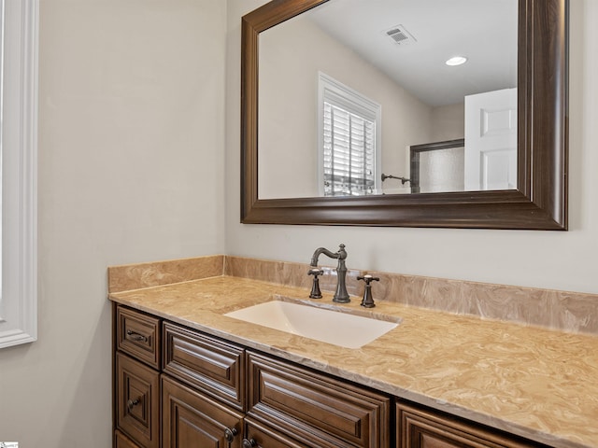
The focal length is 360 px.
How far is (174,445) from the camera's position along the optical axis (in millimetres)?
1175

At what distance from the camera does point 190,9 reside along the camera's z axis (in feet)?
5.66

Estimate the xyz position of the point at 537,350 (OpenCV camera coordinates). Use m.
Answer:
(0.55, 0.29, 0.84)

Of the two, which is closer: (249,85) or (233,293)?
(233,293)

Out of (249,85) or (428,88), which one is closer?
(428,88)

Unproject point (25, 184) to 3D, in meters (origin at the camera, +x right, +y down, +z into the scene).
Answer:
(-0.93, -0.13, 1.23)

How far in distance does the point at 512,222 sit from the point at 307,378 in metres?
0.73

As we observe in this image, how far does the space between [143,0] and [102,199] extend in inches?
34.4

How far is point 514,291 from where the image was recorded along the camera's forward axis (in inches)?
41.2

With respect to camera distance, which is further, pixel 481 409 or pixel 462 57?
pixel 462 57

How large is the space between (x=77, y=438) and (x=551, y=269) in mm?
1728

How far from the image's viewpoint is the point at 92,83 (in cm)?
141

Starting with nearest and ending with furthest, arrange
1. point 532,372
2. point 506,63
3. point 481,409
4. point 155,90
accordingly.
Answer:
point 481,409, point 532,372, point 506,63, point 155,90

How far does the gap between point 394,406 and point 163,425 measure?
88 centimetres

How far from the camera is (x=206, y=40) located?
1.79m

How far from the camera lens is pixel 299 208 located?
5.12 feet

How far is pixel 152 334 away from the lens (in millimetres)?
1240

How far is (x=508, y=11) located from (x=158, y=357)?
4.99 feet

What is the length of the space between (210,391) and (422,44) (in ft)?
4.24

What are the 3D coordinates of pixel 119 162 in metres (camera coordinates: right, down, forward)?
(-0.74, -0.25, 1.48)

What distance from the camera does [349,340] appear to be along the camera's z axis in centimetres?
120

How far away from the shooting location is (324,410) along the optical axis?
78 centimetres

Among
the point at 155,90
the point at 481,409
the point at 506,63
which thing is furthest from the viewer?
the point at 155,90
